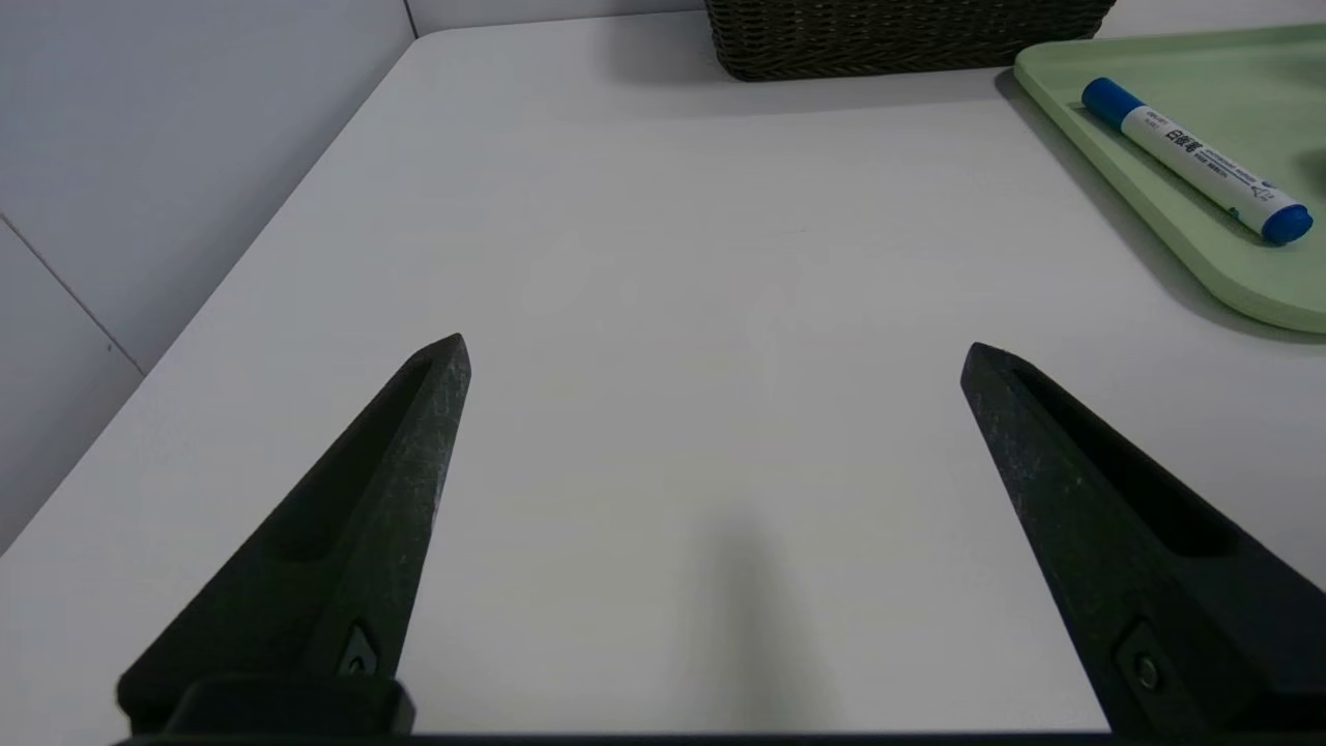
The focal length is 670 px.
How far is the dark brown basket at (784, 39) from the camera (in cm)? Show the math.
Actual size ≈ 21.4 cm
Edges: (714, 40), (1061, 40)
Apparent size = 1061 − 714 = 347 px
Distance = focal length × actual size / apparent size = 670 × 21.4 / 347 = 41.3 cm
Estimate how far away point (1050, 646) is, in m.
0.17
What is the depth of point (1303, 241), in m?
0.27
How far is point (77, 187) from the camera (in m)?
0.27
